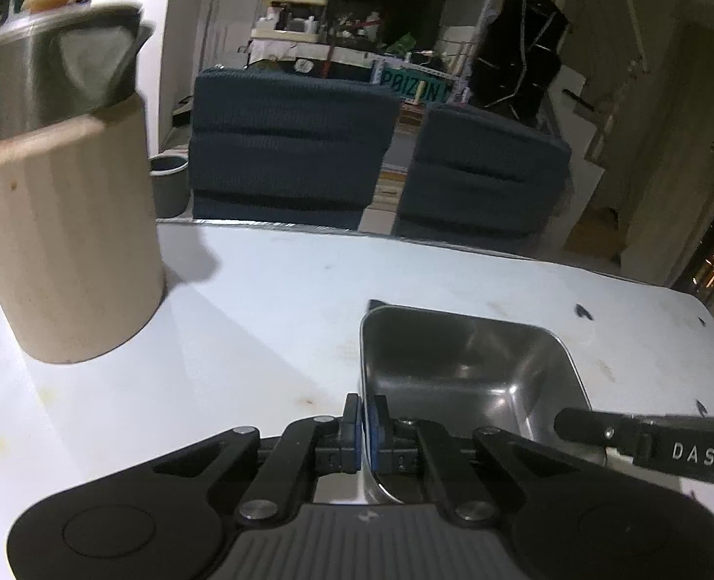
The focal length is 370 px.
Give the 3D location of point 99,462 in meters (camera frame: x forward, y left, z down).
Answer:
(0.165, 0.159, 0.101)

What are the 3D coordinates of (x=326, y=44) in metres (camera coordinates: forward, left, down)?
(1.509, 0.159, -1.201)

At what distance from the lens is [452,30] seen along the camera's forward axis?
1621mm

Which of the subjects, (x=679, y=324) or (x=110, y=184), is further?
(x=679, y=324)

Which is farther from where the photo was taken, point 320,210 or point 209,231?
point 320,210

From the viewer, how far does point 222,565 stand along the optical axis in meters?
0.043

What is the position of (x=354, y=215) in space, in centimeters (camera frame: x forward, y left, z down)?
(78.7, 0.6, -16.1)

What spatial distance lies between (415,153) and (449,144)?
7.4cm

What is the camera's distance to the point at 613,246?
2.525m

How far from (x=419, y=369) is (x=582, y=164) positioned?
7.809 feet

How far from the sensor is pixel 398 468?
96 mm

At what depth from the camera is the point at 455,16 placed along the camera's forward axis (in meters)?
1.585

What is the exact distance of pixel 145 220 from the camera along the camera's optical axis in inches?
8.44

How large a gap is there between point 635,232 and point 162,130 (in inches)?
134.26

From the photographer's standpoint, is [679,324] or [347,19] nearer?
[679,324]

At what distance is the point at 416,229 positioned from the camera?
0.826m

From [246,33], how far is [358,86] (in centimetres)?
159.4

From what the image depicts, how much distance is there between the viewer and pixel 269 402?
0.750 ft

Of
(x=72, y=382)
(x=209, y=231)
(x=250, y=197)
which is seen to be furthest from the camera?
(x=250, y=197)

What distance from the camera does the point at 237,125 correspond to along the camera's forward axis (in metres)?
0.626

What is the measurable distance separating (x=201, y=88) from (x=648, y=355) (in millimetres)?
832

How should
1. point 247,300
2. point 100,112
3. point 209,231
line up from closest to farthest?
1. point 100,112
2. point 247,300
3. point 209,231

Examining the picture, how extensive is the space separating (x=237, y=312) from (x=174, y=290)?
0.206 ft
